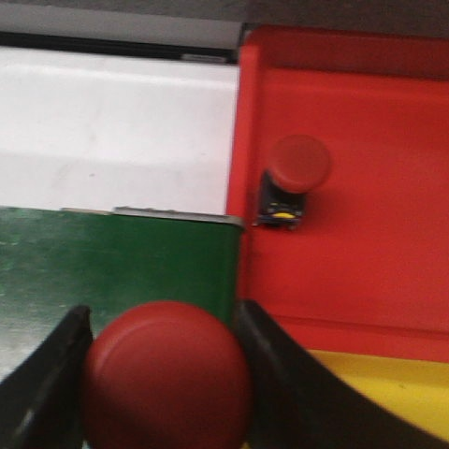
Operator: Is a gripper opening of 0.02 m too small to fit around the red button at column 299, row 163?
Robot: yes
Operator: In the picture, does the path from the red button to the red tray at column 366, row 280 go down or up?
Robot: down
